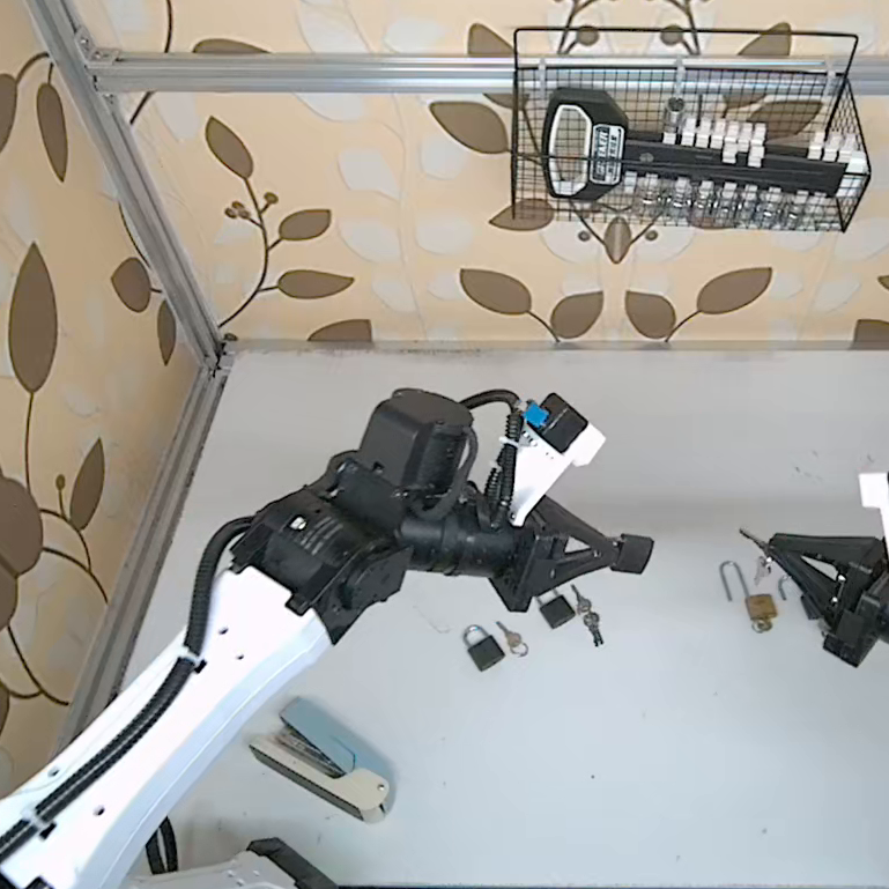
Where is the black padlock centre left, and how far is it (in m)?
(486, 651), 0.935 m
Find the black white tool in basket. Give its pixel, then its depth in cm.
(586, 145), 85.8 cm
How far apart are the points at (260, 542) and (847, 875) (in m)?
0.645
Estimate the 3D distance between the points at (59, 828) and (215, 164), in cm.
84.7
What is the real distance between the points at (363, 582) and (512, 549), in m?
0.131
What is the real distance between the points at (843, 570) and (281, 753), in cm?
57.3
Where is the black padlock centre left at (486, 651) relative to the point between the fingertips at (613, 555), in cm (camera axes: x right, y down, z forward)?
-12.4, 14.3, 26.4
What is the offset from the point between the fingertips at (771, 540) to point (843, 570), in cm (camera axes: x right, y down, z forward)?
3.9, 1.5, -5.4
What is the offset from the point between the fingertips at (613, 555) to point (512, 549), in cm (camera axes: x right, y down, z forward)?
-7.5, -1.4, -7.0
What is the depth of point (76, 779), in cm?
41.6
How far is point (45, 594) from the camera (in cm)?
89.4
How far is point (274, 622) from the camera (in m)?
0.467
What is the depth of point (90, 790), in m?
0.413
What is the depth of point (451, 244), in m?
1.138
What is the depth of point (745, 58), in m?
0.930
